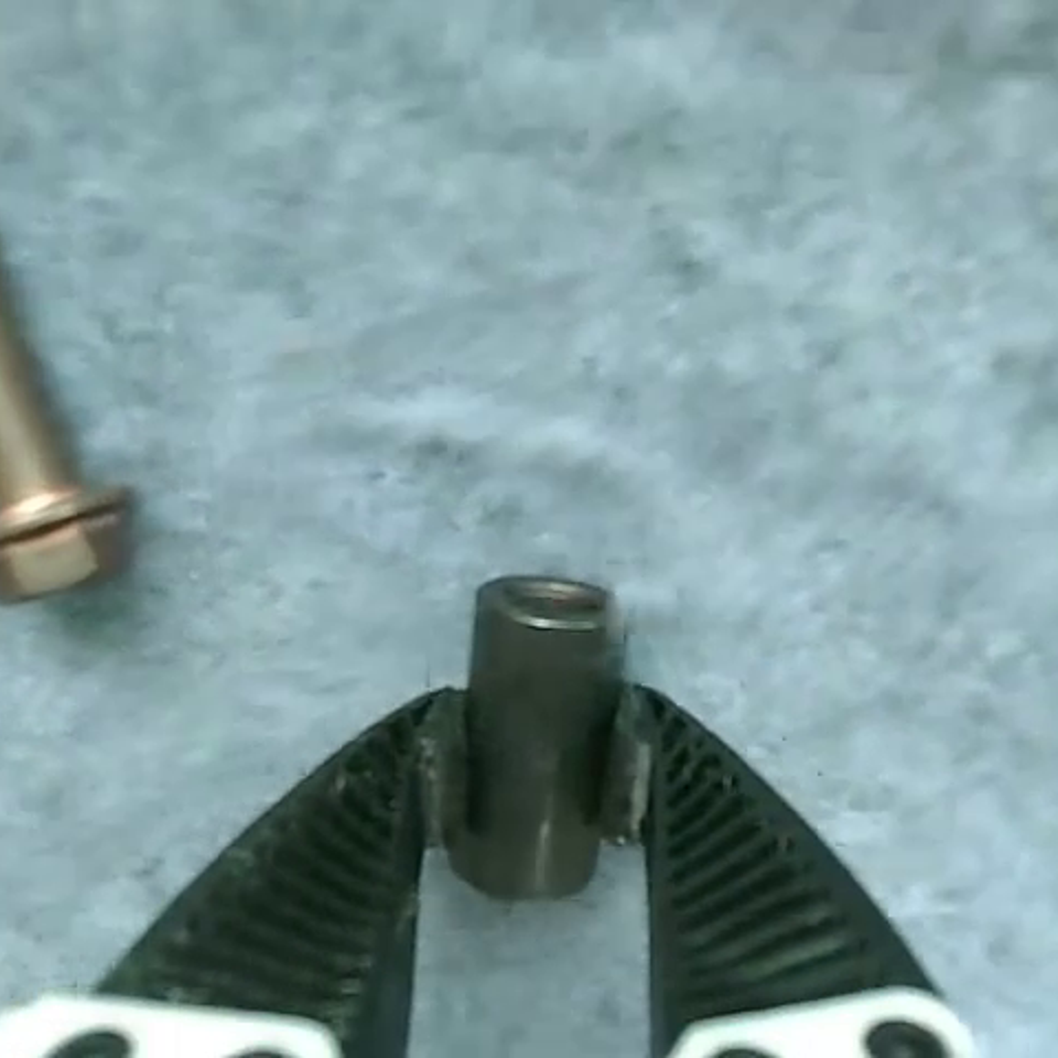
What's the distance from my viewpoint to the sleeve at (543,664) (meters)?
0.107 meters
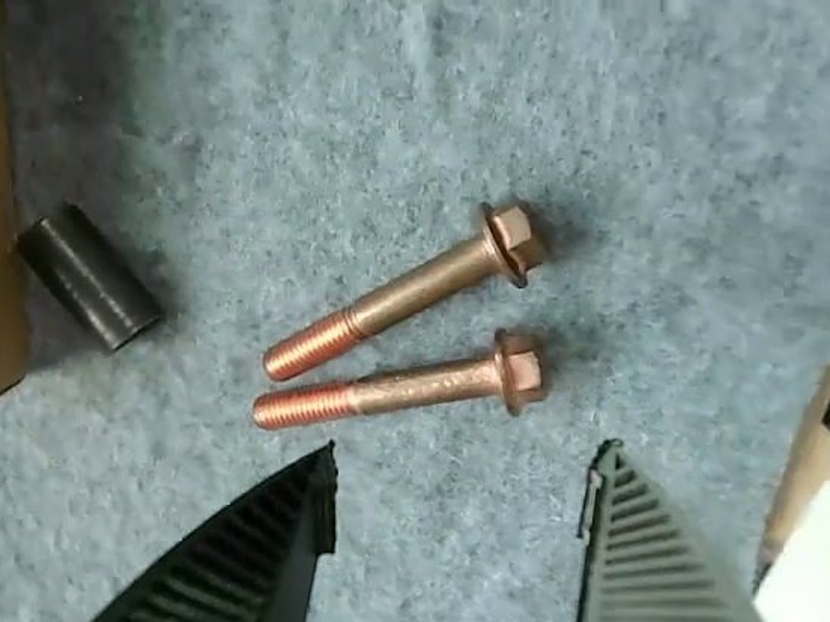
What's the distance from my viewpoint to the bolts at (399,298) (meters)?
0.156 meters
